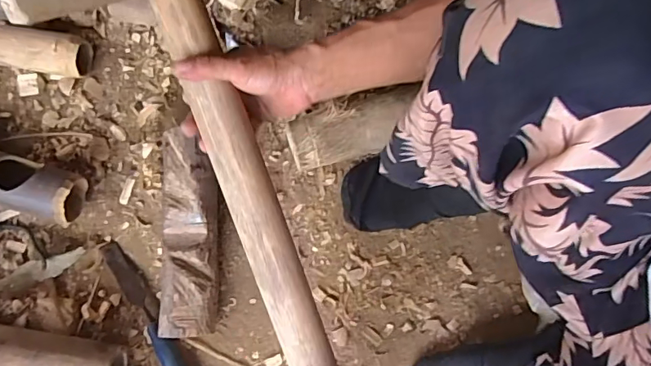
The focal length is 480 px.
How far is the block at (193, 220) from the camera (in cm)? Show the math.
Edges: (180, 127), (176, 339)
Physical size ≈ 28.4 cm
Size in pixels = √((180 - 176)² + (339 - 127)²) = 212 px
Depth = focal length · physical size / size in pixels = 480 · 28.4 / 212 = 64.3 cm
